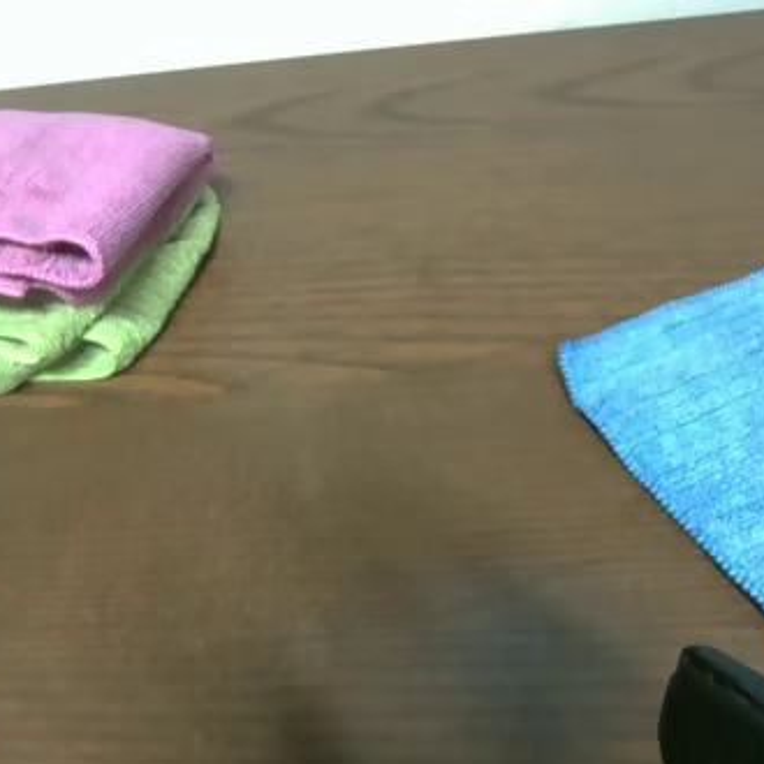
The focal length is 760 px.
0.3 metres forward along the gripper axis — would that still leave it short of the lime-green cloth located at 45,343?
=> no
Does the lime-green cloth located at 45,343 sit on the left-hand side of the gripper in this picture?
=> yes
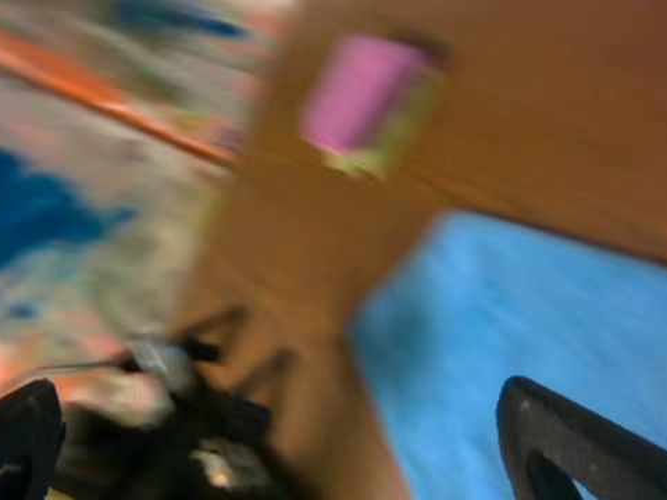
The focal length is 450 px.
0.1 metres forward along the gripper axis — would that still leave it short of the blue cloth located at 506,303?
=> yes
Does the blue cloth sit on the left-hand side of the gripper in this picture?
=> no
